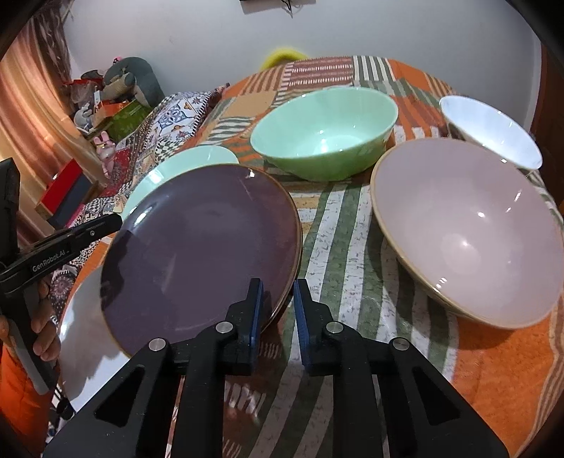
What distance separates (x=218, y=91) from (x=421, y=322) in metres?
0.798

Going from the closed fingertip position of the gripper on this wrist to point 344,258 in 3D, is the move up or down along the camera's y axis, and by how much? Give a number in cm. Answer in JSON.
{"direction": "up", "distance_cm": 2.1}

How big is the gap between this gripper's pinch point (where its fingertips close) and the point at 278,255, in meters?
0.027

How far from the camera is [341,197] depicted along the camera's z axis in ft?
0.539

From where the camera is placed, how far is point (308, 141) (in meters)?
0.230

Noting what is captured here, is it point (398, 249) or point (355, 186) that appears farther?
point (355, 186)

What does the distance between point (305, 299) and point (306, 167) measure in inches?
4.28

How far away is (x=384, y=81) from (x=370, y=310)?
1.671 feet

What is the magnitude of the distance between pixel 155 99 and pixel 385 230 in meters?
1.631

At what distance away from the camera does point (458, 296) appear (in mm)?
101

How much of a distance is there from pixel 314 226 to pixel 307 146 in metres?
0.119

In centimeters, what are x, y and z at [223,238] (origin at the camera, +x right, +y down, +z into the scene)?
(-4.2, 0.3, 17.3)

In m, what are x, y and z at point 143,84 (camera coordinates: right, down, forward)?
(-0.876, -0.992, 0.985)

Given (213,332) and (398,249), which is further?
(398,249)

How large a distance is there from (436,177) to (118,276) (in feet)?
0.955

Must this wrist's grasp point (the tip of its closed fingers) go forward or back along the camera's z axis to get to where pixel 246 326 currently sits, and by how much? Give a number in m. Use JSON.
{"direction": "back", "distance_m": 0.051}

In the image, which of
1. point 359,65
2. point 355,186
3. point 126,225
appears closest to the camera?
point 355,186

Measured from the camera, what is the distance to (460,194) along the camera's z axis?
0.407ft

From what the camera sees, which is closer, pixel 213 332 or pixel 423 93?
pixel 213 332

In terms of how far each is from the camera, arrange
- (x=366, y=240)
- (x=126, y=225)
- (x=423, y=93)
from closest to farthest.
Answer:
(x=366, y=240)
(x=126, y=225)
(x=423, y=93)

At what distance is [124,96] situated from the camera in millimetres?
1008

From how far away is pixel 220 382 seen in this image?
0.181 ft

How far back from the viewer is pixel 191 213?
0.641ft

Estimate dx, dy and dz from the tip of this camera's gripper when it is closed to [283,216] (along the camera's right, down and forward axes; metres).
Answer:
(0.004, -0.049, 0.025)

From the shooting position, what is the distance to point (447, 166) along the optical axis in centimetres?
12.8

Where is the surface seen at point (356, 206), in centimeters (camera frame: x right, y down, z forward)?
(6.1, -2.1, 15.7)

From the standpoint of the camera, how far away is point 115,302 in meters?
0.148
